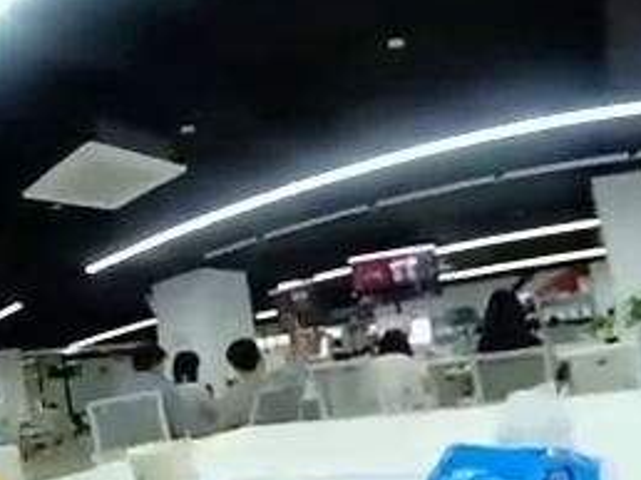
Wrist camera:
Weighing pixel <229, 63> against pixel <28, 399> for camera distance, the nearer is pixel <229, 63>.
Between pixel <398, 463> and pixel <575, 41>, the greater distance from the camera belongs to pixel <575, 41>.
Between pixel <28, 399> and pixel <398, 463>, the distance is 5.1 m.
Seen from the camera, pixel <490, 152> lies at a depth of 4.6 m.
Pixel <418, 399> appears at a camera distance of 2.9 m.
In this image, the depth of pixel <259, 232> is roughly 5.3 m.
